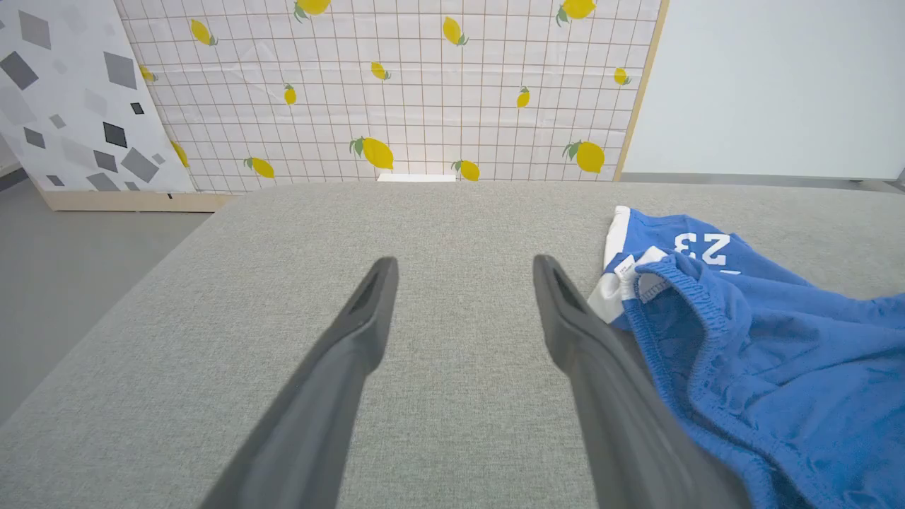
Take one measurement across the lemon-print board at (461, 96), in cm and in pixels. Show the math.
Physical size ≈ 122.5 cm
Endpoints: (153, 96), (636, 96)
Size in pixels = 636 − 153 = 483 px
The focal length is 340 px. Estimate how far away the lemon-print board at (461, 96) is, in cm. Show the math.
Depth = focal length × physical size / size in pixels = 340 × 122.5 / 483 = 86.2 cm
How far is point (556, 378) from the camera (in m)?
0.221
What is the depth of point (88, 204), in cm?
105.6
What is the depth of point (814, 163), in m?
1.136
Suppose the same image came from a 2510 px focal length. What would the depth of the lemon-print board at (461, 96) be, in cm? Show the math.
Depth = focal length × physical size / size in pixels = 2510 × 122.5 / 483 = 636.6 cm
